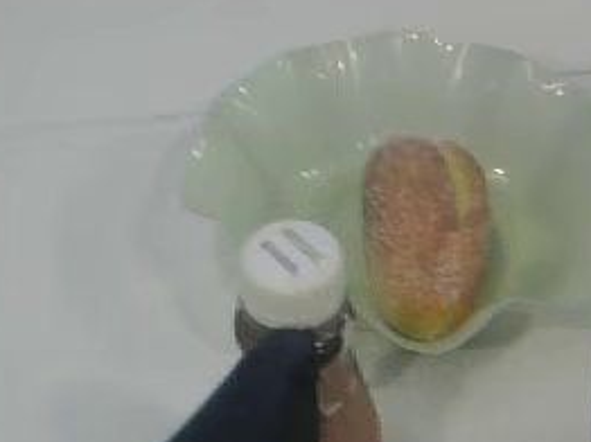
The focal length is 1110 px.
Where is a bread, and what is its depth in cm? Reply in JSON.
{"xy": [425, 190], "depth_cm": 50.8}
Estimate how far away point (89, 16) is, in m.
0.71
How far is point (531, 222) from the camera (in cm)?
57.9
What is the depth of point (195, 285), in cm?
54.2
